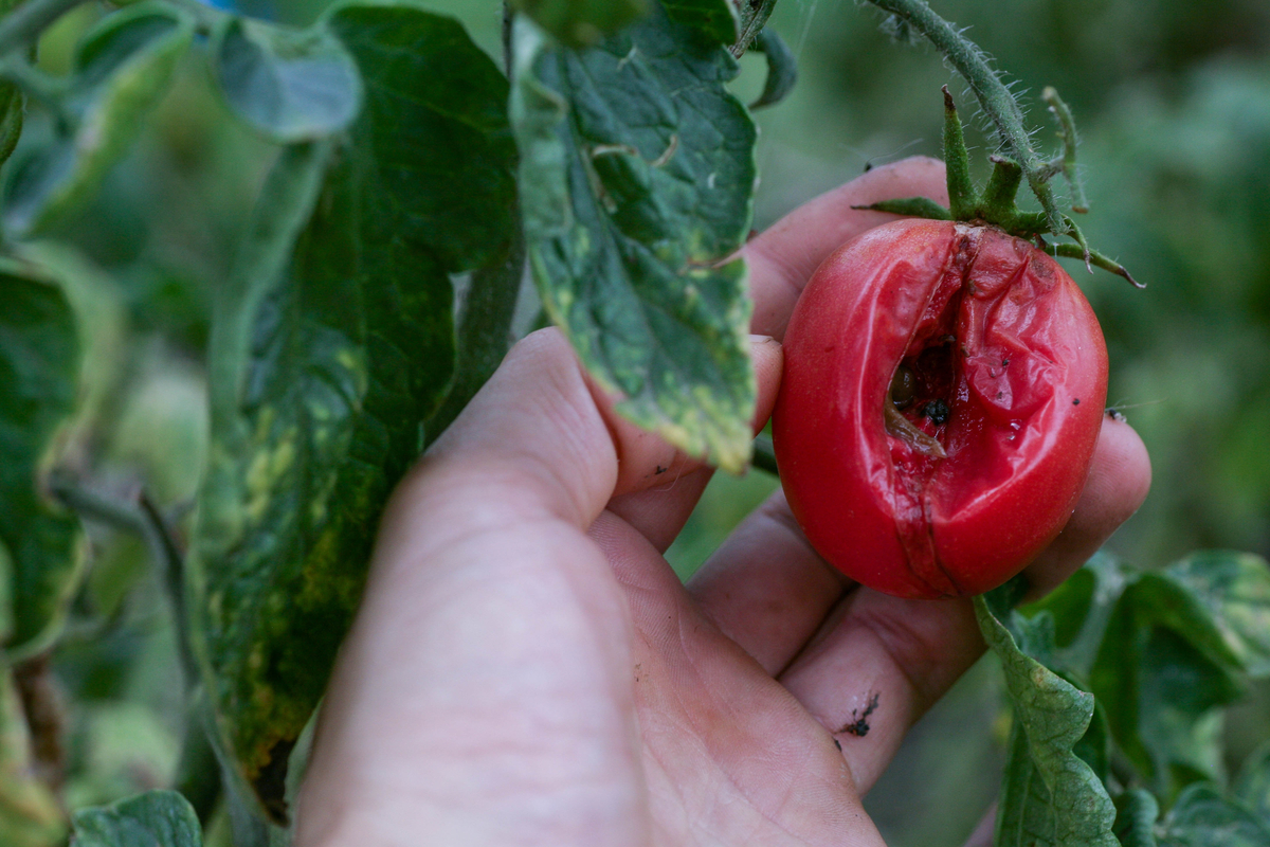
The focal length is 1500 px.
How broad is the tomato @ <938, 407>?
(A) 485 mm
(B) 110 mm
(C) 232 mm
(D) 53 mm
(D)
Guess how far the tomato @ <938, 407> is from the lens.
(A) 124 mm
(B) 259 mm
(B)
